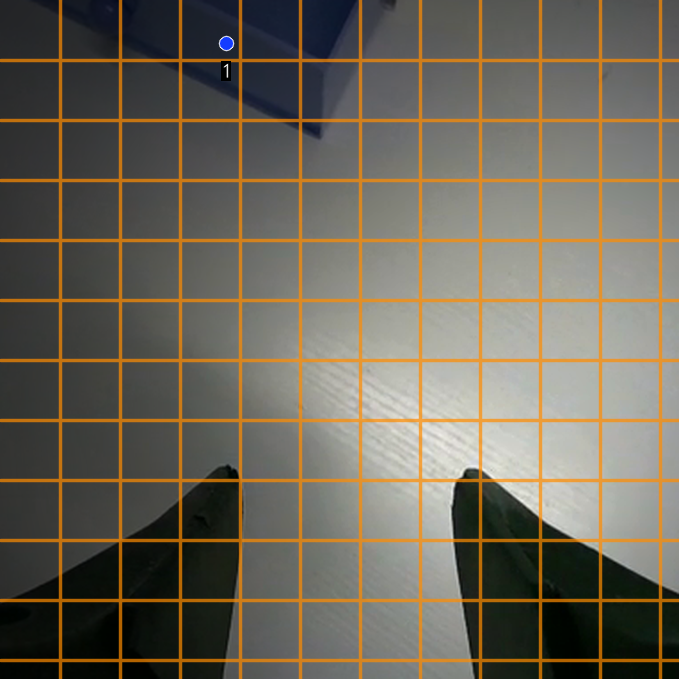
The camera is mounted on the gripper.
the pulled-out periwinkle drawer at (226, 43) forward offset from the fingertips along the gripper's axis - 24.1 centimetres.
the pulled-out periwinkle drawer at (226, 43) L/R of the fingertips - Left.
